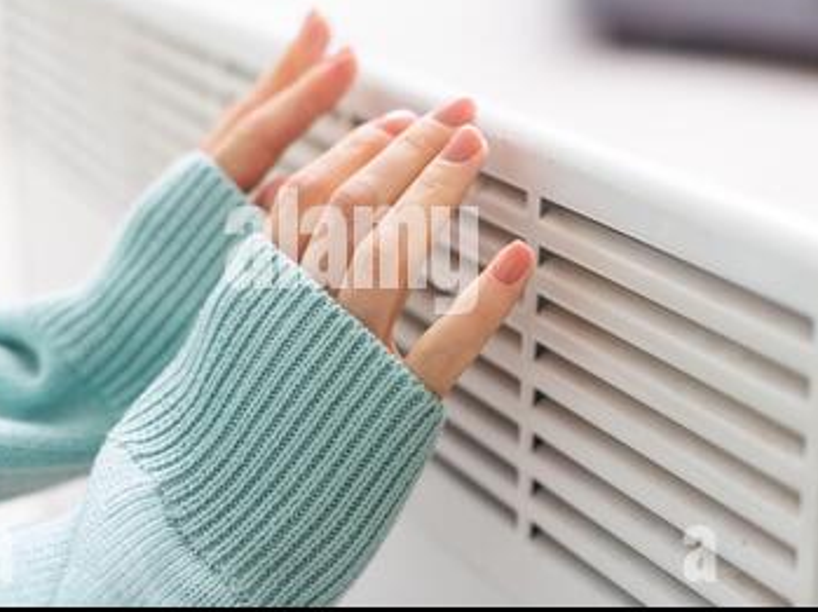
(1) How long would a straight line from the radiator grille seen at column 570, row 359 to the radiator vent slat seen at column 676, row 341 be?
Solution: 6.7 centimetres
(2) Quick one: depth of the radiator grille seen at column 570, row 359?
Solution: 87.6 centimetres
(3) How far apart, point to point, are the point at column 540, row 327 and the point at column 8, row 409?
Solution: 26.6 centimetres
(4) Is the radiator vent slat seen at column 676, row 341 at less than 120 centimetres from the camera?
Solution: Yes
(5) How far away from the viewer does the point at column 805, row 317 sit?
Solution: 76.3 centimetres
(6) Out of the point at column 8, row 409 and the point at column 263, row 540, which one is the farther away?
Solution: The point at column 8, row 409
